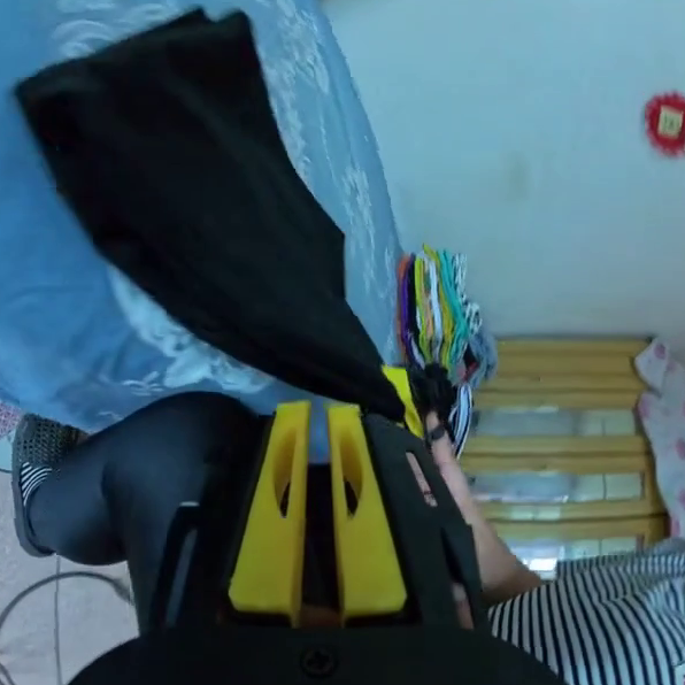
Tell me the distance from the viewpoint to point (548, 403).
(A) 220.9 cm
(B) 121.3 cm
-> (A)
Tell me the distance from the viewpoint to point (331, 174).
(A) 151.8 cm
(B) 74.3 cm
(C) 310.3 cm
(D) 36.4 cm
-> (B)
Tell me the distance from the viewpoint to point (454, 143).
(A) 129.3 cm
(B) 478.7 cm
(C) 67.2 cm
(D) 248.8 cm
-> (A)
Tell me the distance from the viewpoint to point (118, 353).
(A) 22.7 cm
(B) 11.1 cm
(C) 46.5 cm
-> (A)
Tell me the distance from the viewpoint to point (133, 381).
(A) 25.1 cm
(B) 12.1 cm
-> (A)
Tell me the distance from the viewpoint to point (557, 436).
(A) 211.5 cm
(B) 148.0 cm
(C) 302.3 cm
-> (A)
